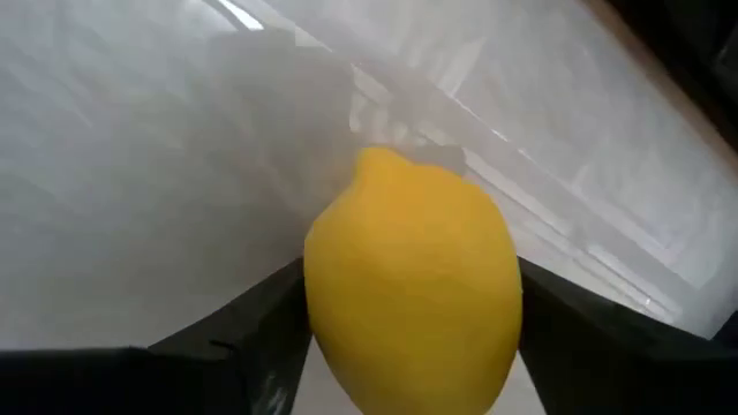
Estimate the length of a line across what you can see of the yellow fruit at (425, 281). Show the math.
Actual size ≈ 4.8 cm
Endpoints: (306, 281), (519, 281)
Size in the image = 519 - 306 = 213 px
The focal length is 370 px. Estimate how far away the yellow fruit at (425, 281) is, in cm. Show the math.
Distance from the camera = focal length * actual size / size in the image = 370 * 4.8 / 213 = 8.3 cm
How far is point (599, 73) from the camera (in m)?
0.11
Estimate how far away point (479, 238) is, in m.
0.08
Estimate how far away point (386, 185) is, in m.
0.09
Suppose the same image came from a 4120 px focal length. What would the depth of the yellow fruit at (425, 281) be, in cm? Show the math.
Distance from the camera = focal length * actual size / size in the image = 4120 * 4.8 / 213 = 92.8 cm
